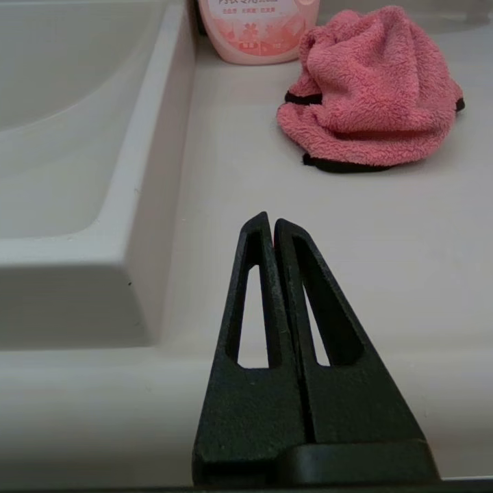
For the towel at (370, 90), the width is 12.2 centimetres.
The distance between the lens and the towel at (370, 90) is 28.3 centimetres.
